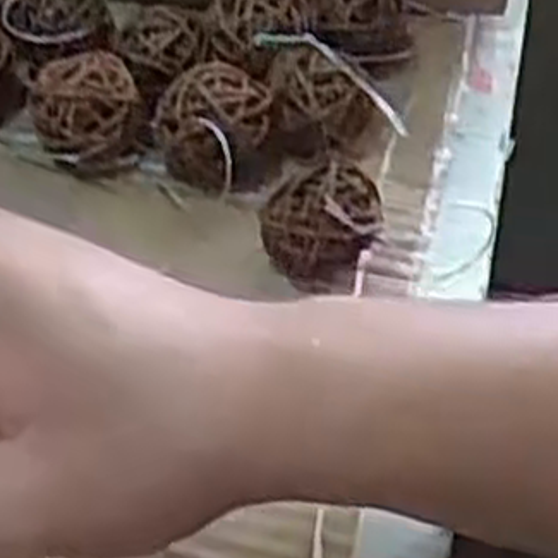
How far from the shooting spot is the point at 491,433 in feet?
1.117

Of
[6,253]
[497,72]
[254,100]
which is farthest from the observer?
[497,72]

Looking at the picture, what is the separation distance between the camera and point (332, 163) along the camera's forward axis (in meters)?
0.432

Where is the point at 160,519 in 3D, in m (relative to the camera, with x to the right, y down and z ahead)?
(-0.027, 0.055, 0.312)

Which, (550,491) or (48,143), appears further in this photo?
(48,143)

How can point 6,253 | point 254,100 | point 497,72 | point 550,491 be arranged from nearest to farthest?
1. point 6,253
2. point 550,491
3. point 254,100
4. point 497,72

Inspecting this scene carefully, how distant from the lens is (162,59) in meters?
0.480

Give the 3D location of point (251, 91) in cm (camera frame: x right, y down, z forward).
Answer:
(-0.9, -6.3, 45.6)

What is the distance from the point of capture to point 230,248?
1.519 feet

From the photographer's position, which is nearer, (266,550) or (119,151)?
(266,550)

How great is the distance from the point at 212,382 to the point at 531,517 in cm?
10.1

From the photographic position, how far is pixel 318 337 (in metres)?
0.335

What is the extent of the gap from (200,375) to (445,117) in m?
0.229

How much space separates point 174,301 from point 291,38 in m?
0.173

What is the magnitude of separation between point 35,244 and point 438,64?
9.73 inches

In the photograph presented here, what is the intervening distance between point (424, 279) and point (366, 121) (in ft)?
0.192

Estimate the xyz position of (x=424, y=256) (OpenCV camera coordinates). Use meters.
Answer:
(0.049, -0.008, 0.462)

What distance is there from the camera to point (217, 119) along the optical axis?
45.5 cm

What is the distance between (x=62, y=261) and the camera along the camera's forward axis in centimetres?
31.2

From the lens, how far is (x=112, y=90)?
45.4 cm

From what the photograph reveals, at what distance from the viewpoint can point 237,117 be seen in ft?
1.492

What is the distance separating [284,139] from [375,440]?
0.551 ft

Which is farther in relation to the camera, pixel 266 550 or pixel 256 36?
pixel 256 36
